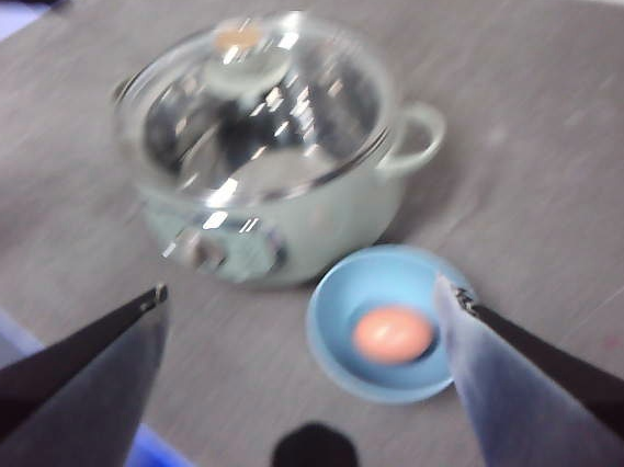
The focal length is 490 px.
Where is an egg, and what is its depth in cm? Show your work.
Position in the image: (394, 334)
Opposite edges: (352, 335), (432, 335)
Size in pixels = 432 − 352 = 80 px
True size ≈ 6.1 cm
Distance = focal length × true size ÷ size in pixels = 490 × 6.1 ÷ 80 = 37.4 cm
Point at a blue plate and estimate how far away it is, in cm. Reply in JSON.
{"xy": [379, 275], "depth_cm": 40.9}
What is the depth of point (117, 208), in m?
0.540
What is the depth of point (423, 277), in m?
0.397
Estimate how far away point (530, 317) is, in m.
0.407
